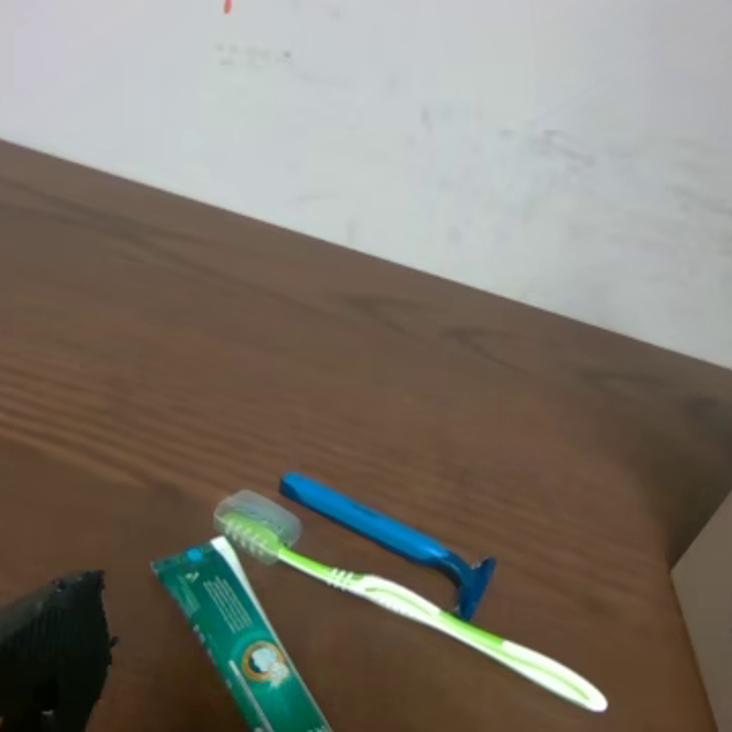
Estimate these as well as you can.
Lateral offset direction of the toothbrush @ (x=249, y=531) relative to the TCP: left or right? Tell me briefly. My answer: left.
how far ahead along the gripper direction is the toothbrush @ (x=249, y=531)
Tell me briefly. 161 mm in the pointing direction.
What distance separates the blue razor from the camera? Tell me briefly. Maybe 327 mm.
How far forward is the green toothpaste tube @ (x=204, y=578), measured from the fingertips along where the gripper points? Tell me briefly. It's 133 mm.
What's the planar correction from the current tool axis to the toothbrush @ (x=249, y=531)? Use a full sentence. It's 71 mm left and 123 mm down in the gripper's frame.
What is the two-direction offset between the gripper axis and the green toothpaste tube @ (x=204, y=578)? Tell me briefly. The gripper should go 83 mm left and 123 mm down.
